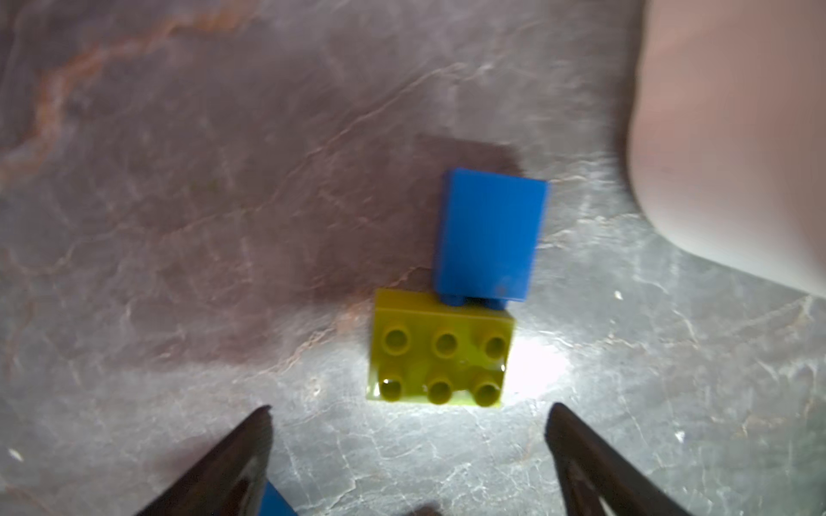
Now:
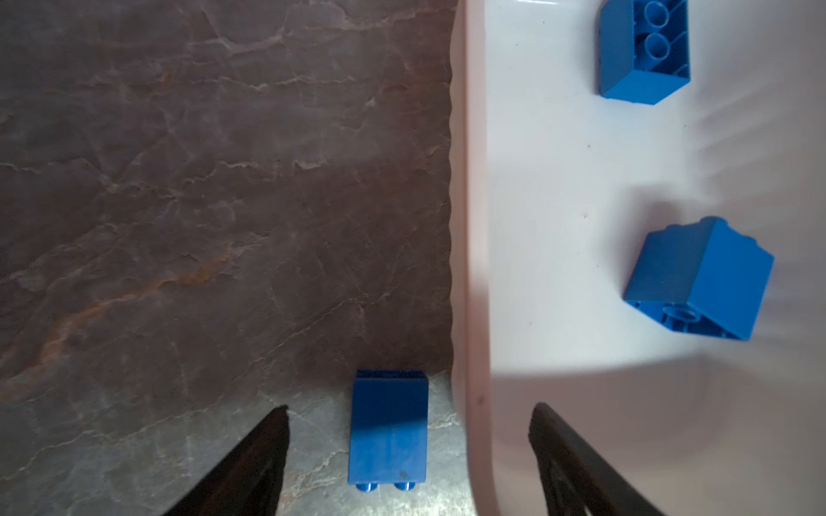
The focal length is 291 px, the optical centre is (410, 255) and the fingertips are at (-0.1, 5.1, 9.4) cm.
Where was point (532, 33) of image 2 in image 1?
out of view
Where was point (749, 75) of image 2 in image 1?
out of view
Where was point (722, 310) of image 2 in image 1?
out of view
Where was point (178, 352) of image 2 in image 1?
[213, 133]
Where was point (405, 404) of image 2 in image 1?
[511, 215]
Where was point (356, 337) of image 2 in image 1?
[444, 127]
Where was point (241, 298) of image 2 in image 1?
[287, 58]
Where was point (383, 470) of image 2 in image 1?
[477, 283]
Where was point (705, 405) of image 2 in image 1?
out of view
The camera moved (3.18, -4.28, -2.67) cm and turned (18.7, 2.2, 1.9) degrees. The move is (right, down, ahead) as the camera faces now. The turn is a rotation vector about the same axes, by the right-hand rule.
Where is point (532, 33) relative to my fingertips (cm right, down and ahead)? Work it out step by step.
Match in image 1: out of view, so can't triangulate
Depth: about 15.4 cm
Right of the camera: about 6.5 cm
Down from the camera: about -11.1 cm
Offset = (right, down, depth) - fingertips = (6.5, -11.1, 15.4) - (-0.1, 5.1, 9.4) = (6.6, -16.2, 6.0) cm
Between the fingers? no
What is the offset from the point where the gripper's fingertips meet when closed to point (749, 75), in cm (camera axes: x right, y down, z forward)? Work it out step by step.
Match in image 1: out of view, so can't triangulate
Depth: about 14.7 cm
Right of the camera: about 17.2 cm
Down from the camera: about -8.6 cm
Offset = (right, down, depth) - fingertips = (17.2, -8.6, 14.7) - (-0.1, 5.1, 9.4) = (17.3, -13.7, 5.3) cm
Between the fingers? no
